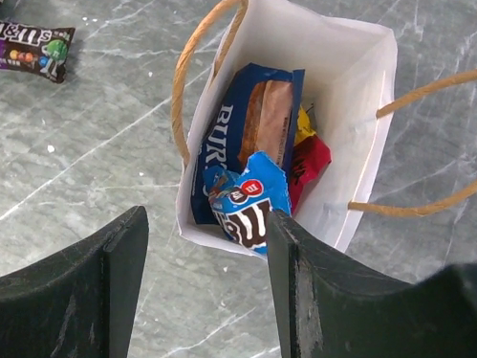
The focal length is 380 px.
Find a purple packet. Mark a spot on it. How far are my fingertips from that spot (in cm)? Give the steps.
Where the fingertips would meet: pixel (213, 211), depth ~ 14.9 cm
Purple packet: pixel (5, 44), depth ~ 37.1 cm
Forward = object depth - fingertip depth = 37.1 - 14.9 = 22.2 cm
Right of the fingertips ~ -21.2 cm
Down from the fingertips ~ -14.0 cm
Total distance = sqrt(forward**2 + right**2 + down**2) = sqrt(22.2**2 + (-21.2)**2 + (-14.0)**2) = 33.7 cm
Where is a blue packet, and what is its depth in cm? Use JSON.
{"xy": [243, 199], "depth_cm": 23.0}
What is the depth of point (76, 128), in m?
0.40
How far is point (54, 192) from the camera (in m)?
0.39
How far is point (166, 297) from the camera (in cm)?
39.1
